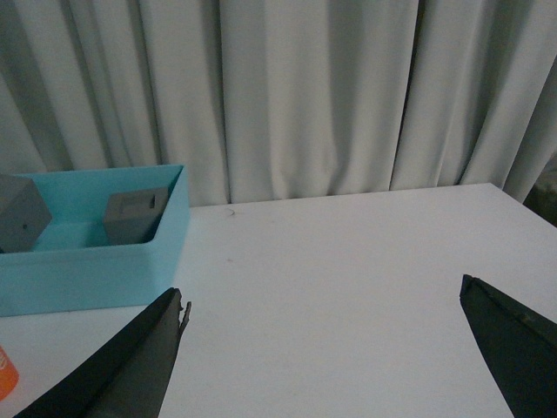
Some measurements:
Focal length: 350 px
For this image, is the surface at (325, 229) less than 40 centimeters away from the camera?
A: No B: Yes
-> A
Tell me the distance from the camera to the surface at (364, 379).
A: 151 centimeters B: 18 centimeters C: 36 centimeters D: 74 centimeters
-> C
Camera-wise, the surface at (469, 129) or the surface at (260, 29), which is closer?
A: the surface at (260, 29) B: the surface at (469, 129)
-> A
